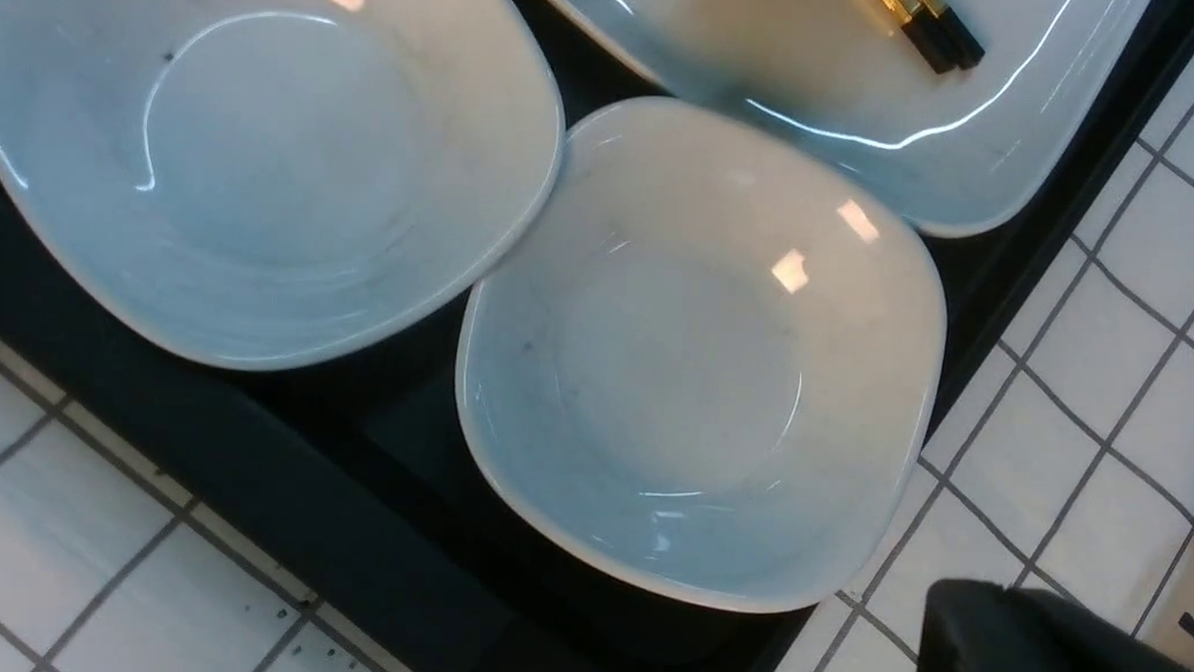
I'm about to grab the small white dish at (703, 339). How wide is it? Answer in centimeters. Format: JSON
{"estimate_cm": 12.1}
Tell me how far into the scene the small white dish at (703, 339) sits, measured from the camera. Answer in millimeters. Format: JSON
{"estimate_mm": 295}
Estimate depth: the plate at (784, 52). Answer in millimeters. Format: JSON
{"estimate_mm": 313}
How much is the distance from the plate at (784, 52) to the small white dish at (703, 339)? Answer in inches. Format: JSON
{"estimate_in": 3.7}
